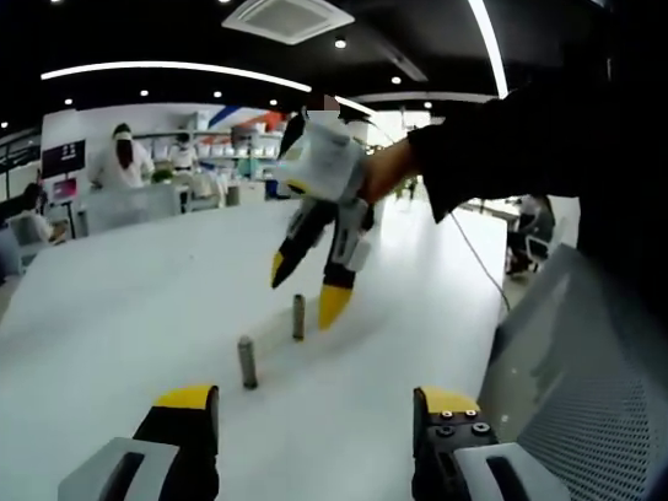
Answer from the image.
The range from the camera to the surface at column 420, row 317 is 36.9 cm.
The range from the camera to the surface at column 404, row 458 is 15.2 cm.
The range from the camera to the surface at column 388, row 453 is 15.8 cm.
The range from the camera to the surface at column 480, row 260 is 66.8 cm.
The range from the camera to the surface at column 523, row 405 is 17.0 cm.
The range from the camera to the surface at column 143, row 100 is 311.9 cm.
